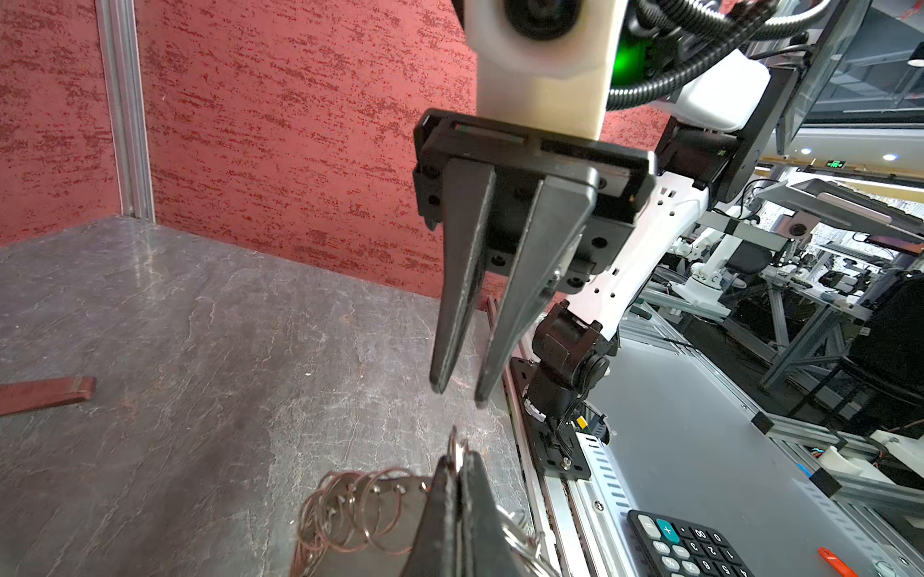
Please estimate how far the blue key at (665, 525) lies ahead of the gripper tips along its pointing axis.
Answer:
13.8 cm
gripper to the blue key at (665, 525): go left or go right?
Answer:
Right
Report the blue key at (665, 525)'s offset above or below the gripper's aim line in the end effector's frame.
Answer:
Down: 28.0 cm
